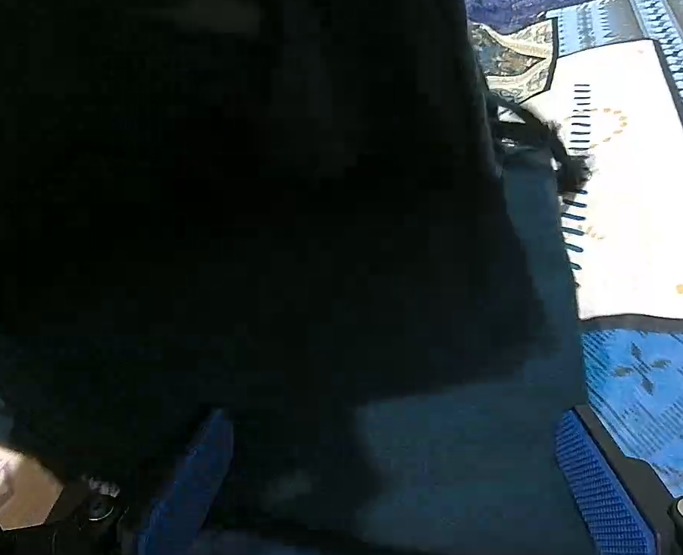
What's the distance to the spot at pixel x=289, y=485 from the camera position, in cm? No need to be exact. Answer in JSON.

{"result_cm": 12}

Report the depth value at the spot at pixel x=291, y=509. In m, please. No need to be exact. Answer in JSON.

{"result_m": 0.12}

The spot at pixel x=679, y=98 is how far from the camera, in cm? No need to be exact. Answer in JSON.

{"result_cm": 23}

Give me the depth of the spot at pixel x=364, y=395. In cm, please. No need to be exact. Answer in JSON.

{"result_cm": 13}

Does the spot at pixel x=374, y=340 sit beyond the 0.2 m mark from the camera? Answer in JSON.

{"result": false}

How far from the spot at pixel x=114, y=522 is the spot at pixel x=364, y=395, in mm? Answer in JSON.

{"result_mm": 80}

